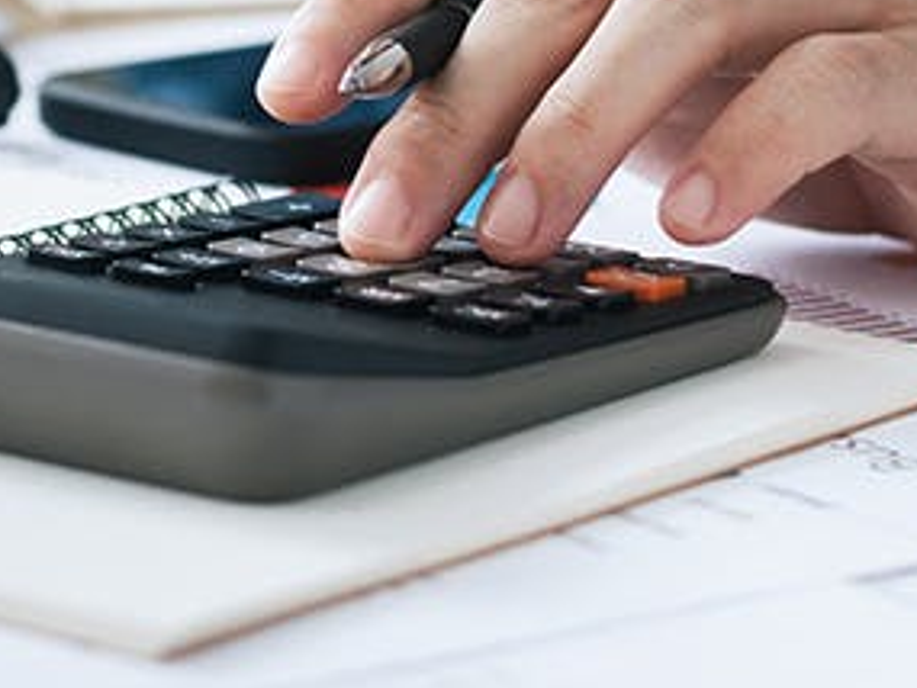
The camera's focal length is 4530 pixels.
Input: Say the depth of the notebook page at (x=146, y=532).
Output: 0.614 metres.
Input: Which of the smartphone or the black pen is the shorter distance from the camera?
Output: The black pen.
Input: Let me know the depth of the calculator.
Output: 0.615 metres.
